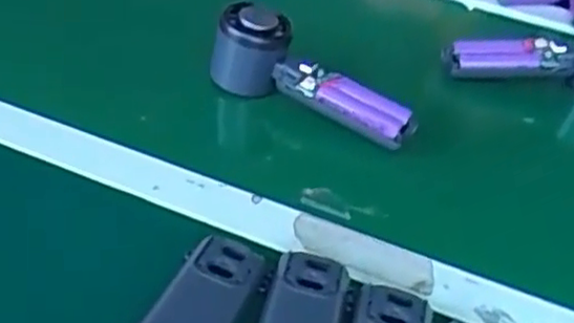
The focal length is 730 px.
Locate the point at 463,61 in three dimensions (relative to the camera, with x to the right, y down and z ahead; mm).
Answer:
(146, -83, 628)

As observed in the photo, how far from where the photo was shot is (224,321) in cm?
35.9

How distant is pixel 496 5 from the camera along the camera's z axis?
29.87 inches

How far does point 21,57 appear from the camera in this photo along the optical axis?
2.566ft

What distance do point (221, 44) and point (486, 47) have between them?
0.748ft

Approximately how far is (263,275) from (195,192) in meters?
0.089

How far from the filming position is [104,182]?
0.452 meters

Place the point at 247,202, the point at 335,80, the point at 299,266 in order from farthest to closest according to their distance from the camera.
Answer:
the point at 335,80
the point at 247,202
the point at 299,266

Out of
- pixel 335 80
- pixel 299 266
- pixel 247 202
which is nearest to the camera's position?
pixel 299 266

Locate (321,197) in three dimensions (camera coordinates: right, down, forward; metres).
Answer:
(0.022, 0.024, 0.482)

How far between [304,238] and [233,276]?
76 millimetres

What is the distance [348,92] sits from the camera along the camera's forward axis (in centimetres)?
53.8

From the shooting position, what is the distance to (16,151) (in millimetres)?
463

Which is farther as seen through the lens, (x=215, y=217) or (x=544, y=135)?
(x=544, y=135)

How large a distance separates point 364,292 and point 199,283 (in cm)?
9.3

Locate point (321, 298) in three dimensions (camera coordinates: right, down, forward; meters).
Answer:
(0.018, 0.071, 0.381)

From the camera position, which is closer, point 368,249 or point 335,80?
point 368,249

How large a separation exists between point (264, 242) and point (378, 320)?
87mm

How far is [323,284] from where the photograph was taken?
39.4cm

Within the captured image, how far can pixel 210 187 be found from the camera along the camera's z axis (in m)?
0.465

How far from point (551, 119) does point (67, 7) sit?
50.7 centimetres

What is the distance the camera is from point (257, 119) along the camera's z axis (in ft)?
1.862

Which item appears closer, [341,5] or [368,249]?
[368,249]
